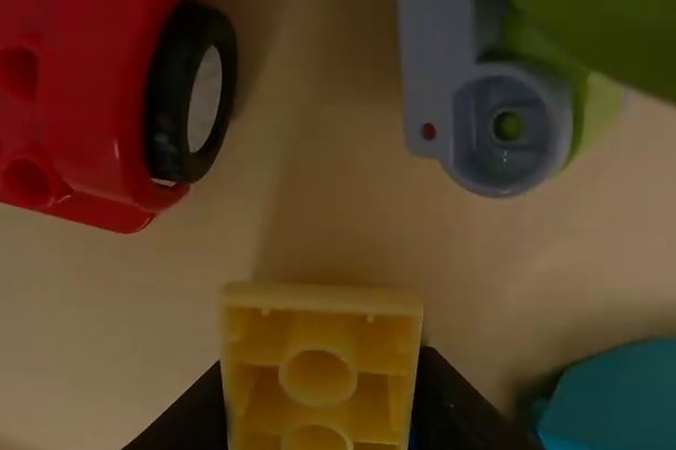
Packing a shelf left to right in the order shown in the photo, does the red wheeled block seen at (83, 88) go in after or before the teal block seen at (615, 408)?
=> Before
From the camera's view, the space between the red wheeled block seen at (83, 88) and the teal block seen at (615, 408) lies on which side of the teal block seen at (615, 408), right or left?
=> Left
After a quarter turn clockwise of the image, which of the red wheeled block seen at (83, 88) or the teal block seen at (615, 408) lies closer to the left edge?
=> The teal block
